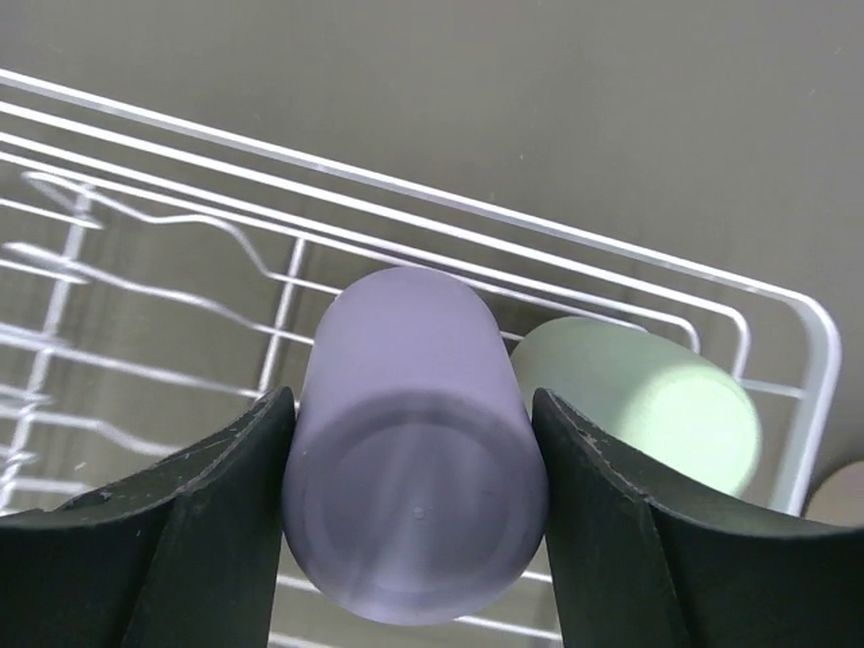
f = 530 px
A string stretched from the lavender tumbler at [415, 482] to the rack at [85, 189] would measure twenty-six centimetres.
Of the mint-green cup at [652, 392] and the lavender tumbler at [415, 482], the lower depth value goes to the lavender tumbler.
The lavender tumbler at [415, 482] measures six centimetres across.
